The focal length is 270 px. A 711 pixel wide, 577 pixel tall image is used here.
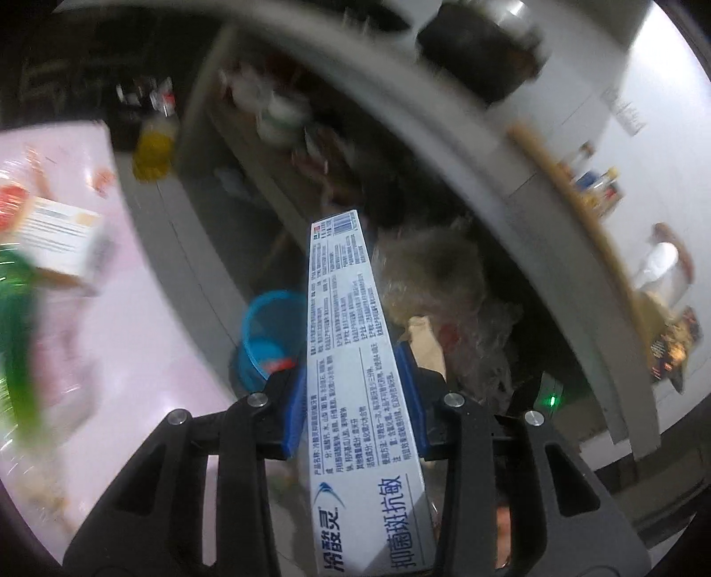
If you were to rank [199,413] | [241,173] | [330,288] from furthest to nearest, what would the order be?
[241,173]
[199,413]
[330,288]

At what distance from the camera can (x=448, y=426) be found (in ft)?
0.23

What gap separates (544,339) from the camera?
0.62m

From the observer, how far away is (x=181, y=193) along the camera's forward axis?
884 mm

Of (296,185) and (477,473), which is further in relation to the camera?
(296,185)

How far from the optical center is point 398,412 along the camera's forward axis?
0.08 meters

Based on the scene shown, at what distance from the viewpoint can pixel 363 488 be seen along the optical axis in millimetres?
60

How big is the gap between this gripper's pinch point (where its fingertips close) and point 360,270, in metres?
0.04

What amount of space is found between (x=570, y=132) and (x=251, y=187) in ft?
4.06

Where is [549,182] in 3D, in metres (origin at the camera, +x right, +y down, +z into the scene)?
(0.259, -0.138, 0.285)

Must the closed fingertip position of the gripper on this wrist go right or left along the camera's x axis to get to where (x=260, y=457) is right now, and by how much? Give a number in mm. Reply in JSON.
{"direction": "left", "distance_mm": 25}

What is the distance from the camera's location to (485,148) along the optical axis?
318mm

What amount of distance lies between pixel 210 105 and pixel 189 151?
217mm

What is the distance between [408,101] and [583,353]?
0.51 metres

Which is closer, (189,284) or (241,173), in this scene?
(189,284)

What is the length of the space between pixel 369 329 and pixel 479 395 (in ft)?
1.92

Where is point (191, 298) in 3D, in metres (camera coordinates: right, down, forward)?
(-0.490, 0.042, 0.706)

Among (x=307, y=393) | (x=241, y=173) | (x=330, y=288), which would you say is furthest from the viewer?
(x=241, y=173)

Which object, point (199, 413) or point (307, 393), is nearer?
point (307, 393)

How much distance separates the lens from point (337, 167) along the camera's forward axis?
61.0 cm

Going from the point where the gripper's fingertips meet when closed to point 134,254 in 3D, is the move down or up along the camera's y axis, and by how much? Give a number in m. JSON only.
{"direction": "up", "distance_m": 0.067}

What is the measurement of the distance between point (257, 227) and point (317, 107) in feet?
1.74

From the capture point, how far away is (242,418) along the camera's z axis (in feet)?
0.23

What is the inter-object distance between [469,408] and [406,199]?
80.2cm

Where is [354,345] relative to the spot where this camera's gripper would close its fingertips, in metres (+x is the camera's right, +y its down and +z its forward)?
(-0.001, -0.011, -0.027)

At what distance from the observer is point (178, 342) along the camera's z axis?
0.672ft

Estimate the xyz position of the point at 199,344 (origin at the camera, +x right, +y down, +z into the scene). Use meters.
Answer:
(-0.429, 0.163, 0.648)
